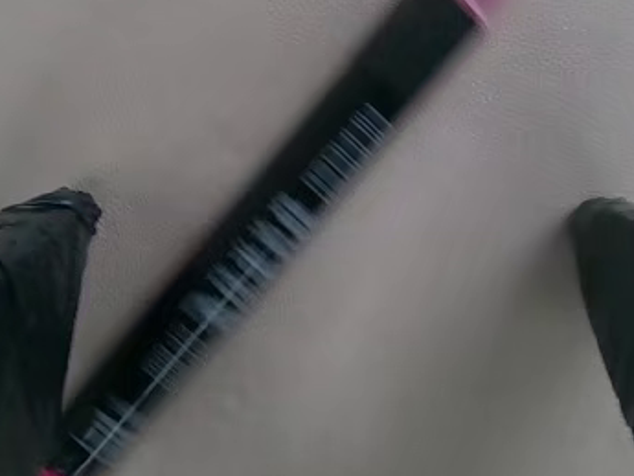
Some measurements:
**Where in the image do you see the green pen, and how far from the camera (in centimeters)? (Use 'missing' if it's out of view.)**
missing

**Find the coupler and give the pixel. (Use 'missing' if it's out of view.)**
missing

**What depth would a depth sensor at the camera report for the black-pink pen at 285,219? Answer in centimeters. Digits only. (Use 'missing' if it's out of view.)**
10.0

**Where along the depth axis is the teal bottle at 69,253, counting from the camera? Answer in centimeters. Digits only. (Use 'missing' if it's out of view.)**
missing

